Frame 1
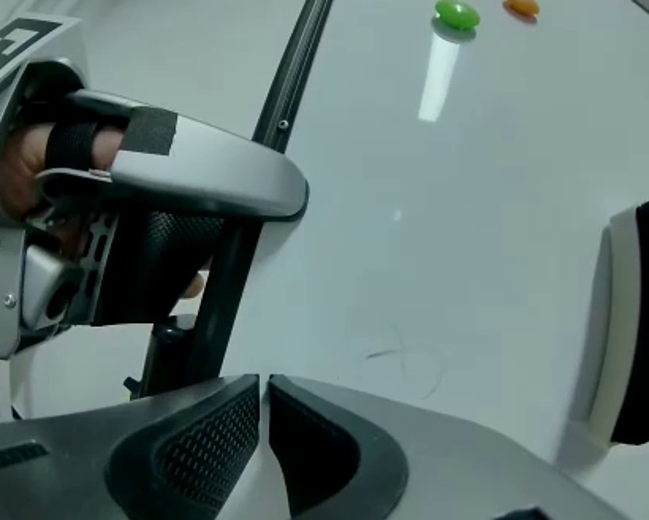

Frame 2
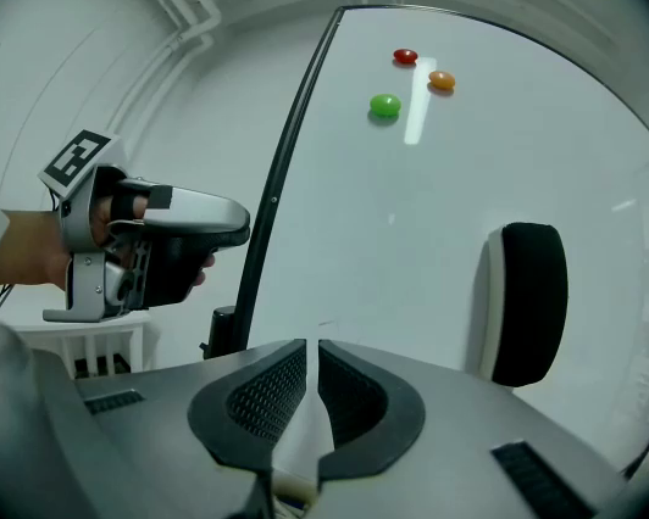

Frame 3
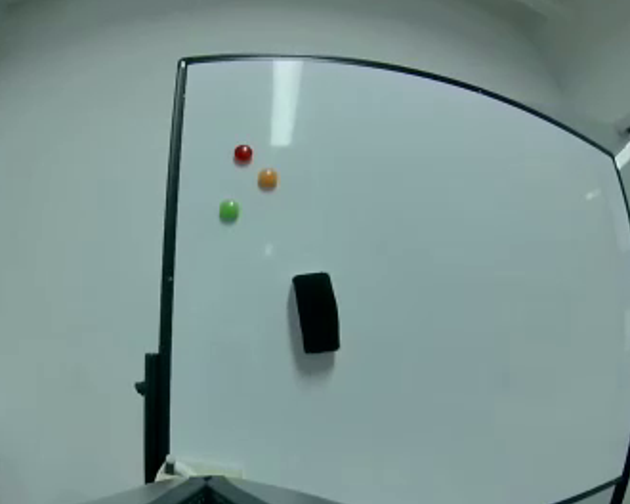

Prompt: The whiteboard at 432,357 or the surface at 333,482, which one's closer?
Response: surface at 333,482

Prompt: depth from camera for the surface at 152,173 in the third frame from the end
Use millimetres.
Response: 67

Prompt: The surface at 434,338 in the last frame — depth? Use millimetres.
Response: 406

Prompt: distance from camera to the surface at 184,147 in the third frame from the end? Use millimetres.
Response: 73

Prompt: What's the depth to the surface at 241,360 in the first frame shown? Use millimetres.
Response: 111

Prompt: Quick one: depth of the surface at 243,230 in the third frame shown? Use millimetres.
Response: 401

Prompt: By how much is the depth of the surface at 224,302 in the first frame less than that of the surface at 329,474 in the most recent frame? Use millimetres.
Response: 200

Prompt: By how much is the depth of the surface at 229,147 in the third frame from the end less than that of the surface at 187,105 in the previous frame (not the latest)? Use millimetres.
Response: 910

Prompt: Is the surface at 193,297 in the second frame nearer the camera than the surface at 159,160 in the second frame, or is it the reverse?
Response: surface at 193,297 in the second frame

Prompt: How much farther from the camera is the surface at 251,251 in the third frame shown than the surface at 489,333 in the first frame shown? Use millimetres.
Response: 297

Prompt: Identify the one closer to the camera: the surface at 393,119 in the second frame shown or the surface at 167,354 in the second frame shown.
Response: surface at 393,119 in the second frame shown

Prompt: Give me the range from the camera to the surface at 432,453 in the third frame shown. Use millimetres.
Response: 360

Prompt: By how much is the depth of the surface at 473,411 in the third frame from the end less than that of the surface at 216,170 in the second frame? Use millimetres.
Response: 726

